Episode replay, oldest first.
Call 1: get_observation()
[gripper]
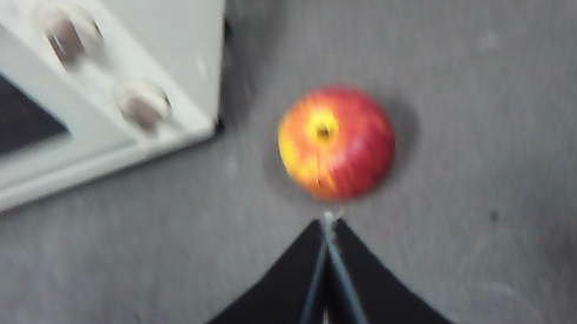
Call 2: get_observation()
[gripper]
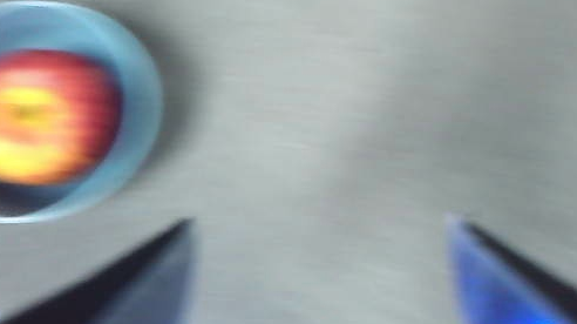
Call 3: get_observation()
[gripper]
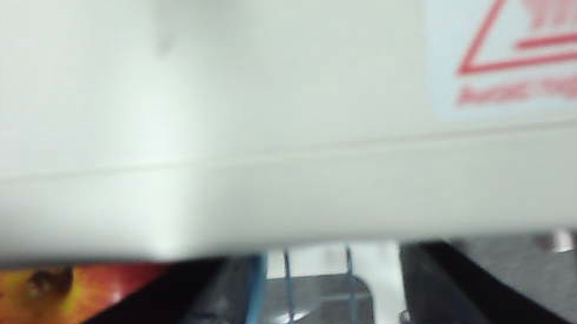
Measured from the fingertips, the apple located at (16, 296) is 8cm away.
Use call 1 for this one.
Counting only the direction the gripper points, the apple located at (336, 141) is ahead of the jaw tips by 19cm.
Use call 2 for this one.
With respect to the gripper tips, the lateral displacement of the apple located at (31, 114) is 15cm to the left.
